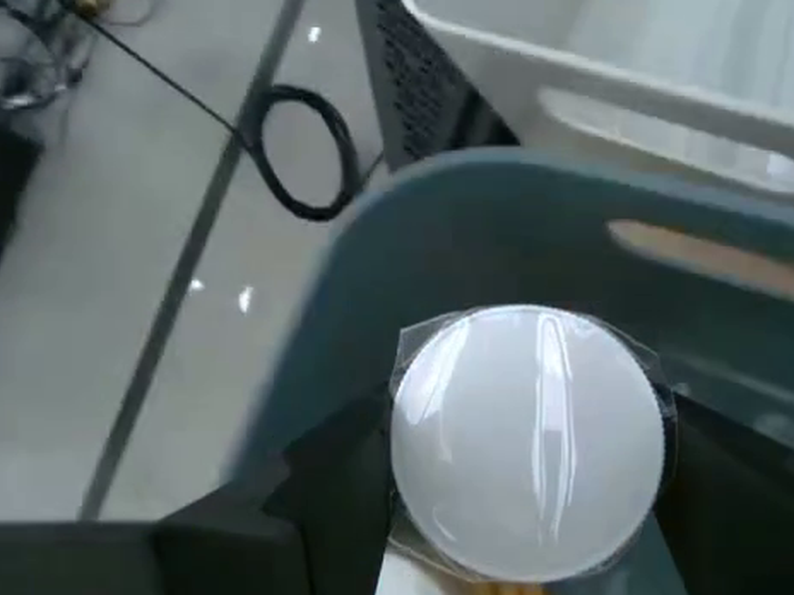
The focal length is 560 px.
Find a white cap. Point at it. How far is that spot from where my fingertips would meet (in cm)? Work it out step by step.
Where the fingertips would meet: at (521, 410), depth ≈ 11.0 cm
White cap: at (527, 418), depth ≈ 8.7 cm
Forward = object depth − fingertip depth = 8.7 − 11.0 = -2.3 cm
Right of the fingertips ≈ -0.1 cm
Down from the fingertips ≈ -0.2 cm
Total distance = √(forward² + right² + down²) = √((-2.3)² + (-0.1)² + (-0.2)²) = 2.3 cm
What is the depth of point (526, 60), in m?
0.10
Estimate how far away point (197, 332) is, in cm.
133.1
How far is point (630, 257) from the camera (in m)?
0.11
